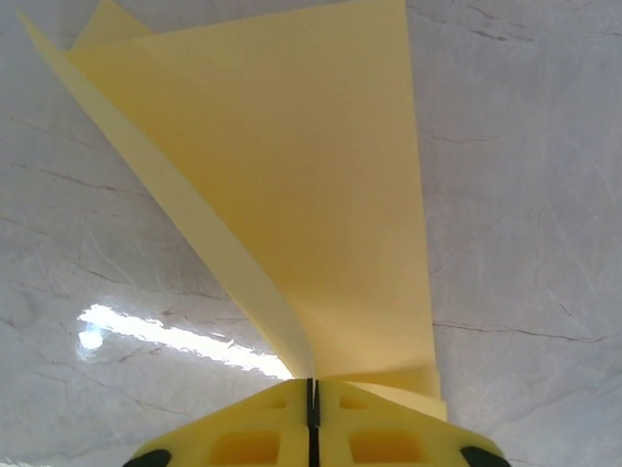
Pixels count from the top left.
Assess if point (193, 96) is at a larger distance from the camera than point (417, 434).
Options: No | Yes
Yes
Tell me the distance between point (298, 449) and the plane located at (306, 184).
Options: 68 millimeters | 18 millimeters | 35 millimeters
68 millimeters
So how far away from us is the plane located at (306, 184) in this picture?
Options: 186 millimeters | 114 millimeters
114 millimeters
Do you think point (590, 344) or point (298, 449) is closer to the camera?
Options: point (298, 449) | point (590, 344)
point (298, 449)
